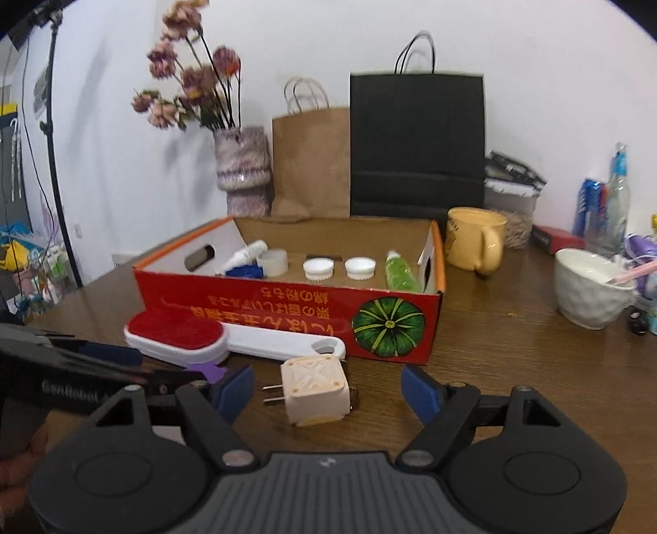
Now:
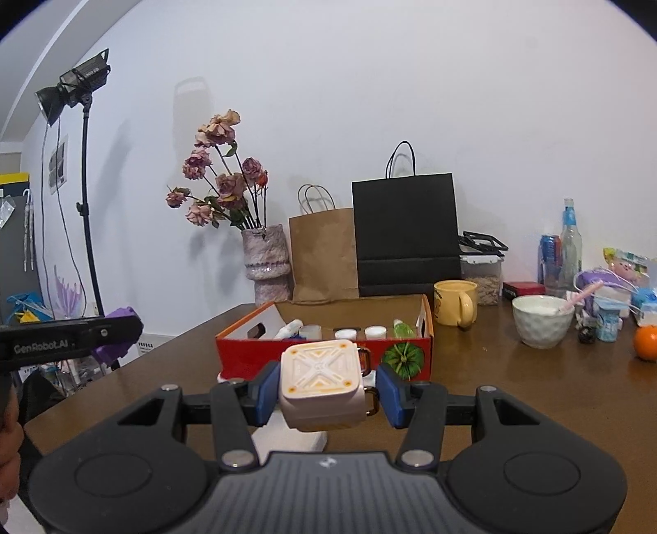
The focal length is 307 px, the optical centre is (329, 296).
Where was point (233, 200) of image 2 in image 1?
[200, 96]
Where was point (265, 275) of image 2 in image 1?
[237, 184]
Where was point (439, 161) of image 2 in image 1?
[468, 63]
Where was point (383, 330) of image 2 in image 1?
[371, 264]
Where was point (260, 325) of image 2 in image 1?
[208, 248]
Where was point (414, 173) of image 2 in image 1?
[432, 71]
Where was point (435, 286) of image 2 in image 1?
[450, 213]
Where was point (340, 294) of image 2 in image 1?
[326, 211]
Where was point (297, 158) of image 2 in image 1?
[287, 50]
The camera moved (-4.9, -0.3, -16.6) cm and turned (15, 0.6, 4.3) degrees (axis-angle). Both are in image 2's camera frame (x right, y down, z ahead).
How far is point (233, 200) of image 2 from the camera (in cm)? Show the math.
Same point in image 1: (200, 96)
Lens distortion: too large to triangulate
Depth by eye ≈ 74.5 cm
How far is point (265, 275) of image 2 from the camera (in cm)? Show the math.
Same point in image 1: (237, 184)
Lens distortion: too large to triangulate
Depth by eye ≈ 85.3 cm
